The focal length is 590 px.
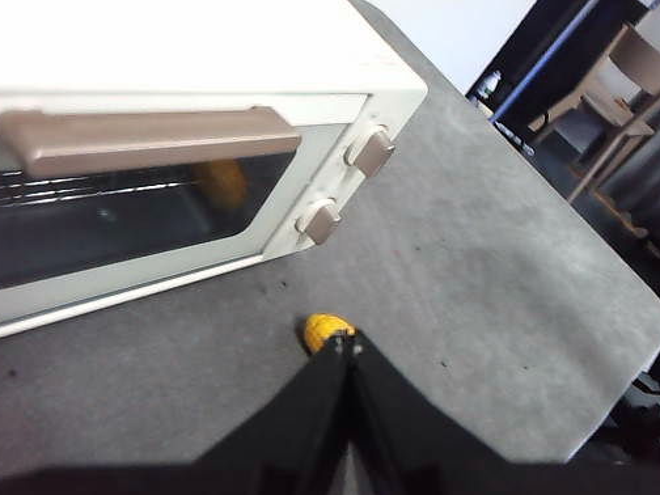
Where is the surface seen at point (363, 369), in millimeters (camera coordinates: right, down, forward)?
(6, 22, 108)

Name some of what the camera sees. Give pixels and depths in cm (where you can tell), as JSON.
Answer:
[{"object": "corn", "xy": [325, 329]}, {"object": "oven", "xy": [115, 73], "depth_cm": 23.8}, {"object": "chair", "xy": [647, 62]}]

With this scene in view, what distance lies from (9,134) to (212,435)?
23.6cm

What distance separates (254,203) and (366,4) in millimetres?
770

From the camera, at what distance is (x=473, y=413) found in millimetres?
511

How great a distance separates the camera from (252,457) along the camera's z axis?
8.0 centimetres

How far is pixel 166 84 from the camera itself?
251mm

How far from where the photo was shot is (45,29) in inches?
9.16

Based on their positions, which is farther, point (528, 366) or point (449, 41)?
point (449, 41)

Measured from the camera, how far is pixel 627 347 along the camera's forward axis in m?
0.723

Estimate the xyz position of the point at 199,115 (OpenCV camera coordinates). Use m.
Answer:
(-0.059, -0.059, 0.269)

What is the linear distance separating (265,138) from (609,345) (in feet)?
1.906

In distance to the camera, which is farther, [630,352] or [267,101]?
[630,352]

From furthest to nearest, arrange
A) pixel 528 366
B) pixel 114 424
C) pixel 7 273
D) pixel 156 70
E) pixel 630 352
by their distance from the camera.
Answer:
1. pixel 630 352
2. pixel 528 366
3. pixel 114 424
4. pixel 7 273
5. pixel 156 70

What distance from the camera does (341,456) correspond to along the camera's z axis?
0.377 feet

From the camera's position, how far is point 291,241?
1.536 feet

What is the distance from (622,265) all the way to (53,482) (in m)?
0.938

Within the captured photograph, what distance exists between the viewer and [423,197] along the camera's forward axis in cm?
70.8
